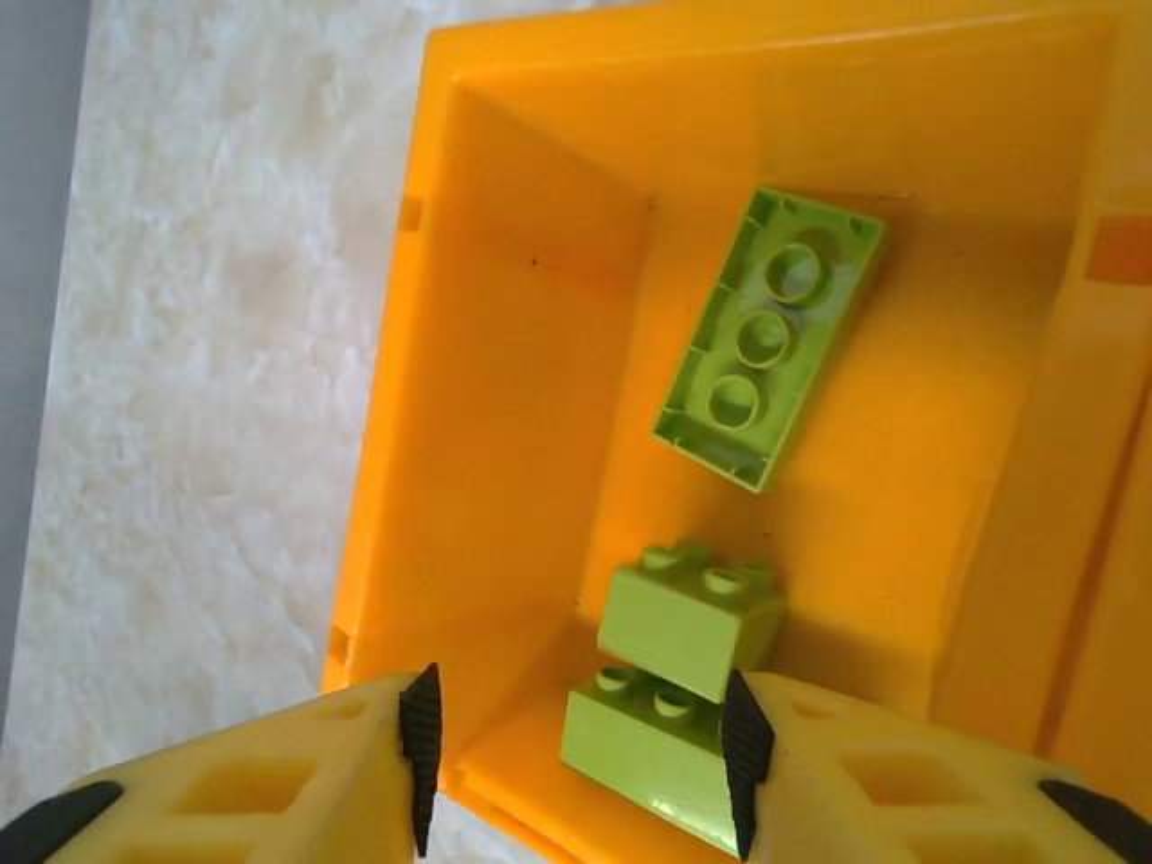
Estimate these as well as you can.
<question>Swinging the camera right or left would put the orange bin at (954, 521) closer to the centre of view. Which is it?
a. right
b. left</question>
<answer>a. right</answer>
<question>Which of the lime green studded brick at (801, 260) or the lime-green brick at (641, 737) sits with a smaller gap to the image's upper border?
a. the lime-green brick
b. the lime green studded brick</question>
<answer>b. the lime green studded brick</answer>
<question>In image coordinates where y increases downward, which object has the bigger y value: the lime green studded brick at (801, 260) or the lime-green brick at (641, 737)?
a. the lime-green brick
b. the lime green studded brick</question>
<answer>a. the lime-green brick</answer>
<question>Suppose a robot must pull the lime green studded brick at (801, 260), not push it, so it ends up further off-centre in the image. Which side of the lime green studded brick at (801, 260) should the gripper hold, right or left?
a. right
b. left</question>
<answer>a. right</answer>
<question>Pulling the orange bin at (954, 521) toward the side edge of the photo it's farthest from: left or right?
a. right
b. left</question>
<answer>b. left</answer>
